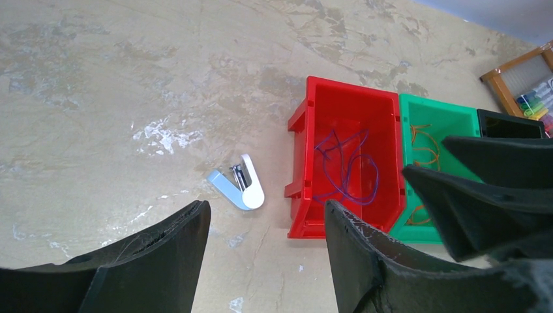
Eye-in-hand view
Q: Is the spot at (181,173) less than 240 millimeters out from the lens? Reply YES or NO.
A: NO
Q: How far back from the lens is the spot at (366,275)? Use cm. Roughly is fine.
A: That's 8 centimeters.
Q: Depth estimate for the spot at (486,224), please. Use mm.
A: Somewhere near 185 millimeters.
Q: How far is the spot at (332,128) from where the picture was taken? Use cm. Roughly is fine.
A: Maybe 40 centimeters.
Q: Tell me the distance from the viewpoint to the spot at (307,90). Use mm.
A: Around 312 millimeters.
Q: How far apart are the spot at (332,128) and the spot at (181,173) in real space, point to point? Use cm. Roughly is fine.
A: ~21 centimeters
